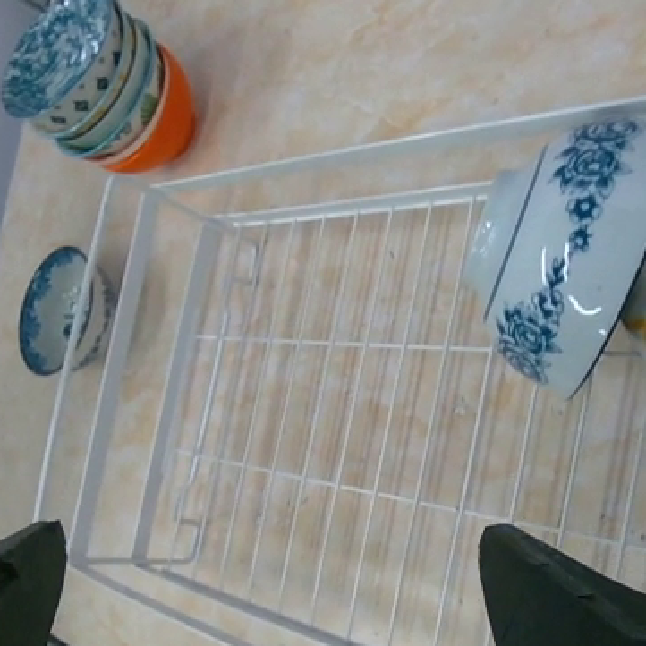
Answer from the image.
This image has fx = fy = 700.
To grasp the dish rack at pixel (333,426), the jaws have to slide right.
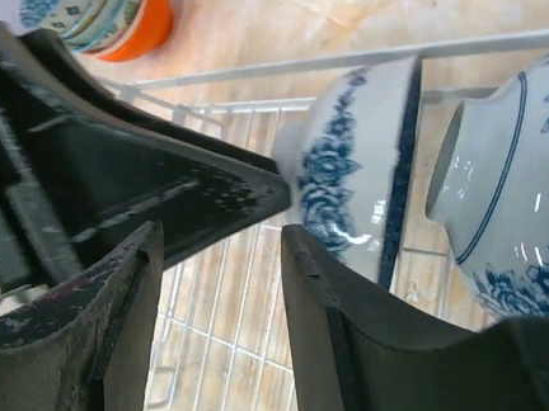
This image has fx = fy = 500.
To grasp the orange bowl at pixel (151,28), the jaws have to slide left.
